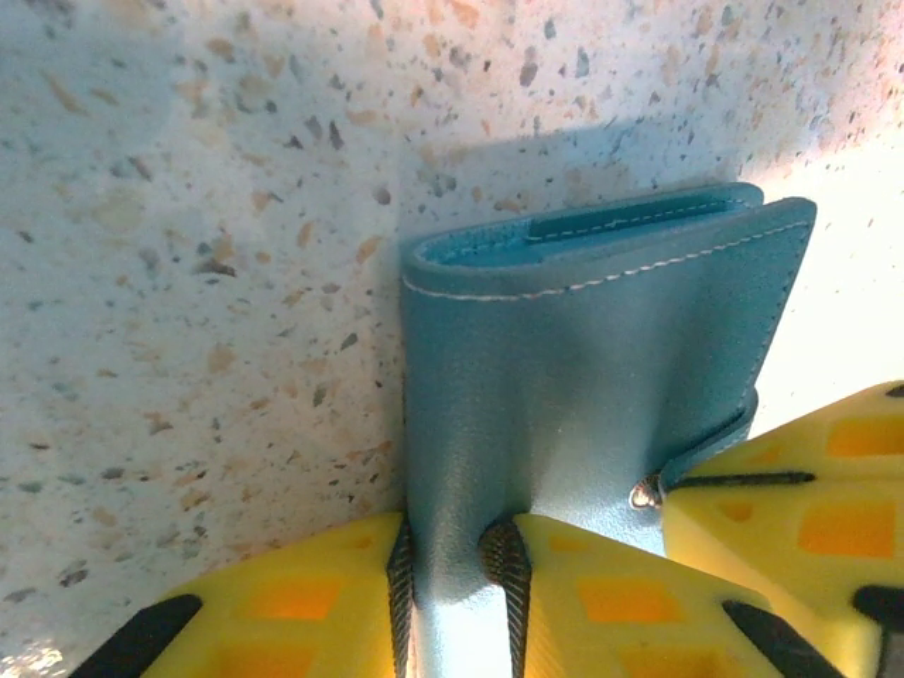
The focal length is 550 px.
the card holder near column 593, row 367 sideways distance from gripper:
Right 1.9 cm
